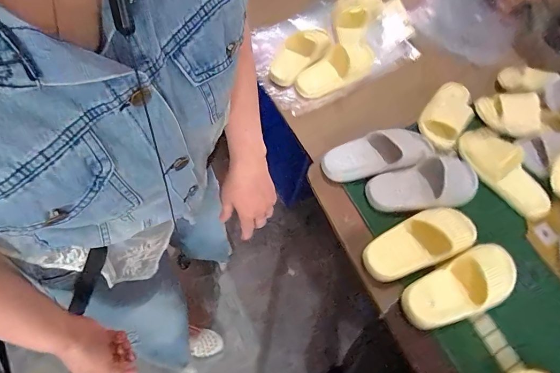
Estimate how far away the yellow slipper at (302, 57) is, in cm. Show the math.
Opposite edges: (271, 81), (324, 31)
True size across the view ≈ 21.1 cm
Apparent size = √((324 - 271)² + (81 - 31)²) = 73 px
Focal length ≈ 340 px
Depth = focal length × true size / apparent size = 340 × 21.1 / 73 = 98.3 cm
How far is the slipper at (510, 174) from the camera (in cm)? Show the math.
Opposite edges: (466, 131), (548, 213)
True size across the view ≈ 28.5 cm
Apparent size = √((548 - 466)² + (213 - 131)²) = 116 px
Depth = focal length × true size / apparent size = 340 × 28.5 / 116 = 83.5 cm
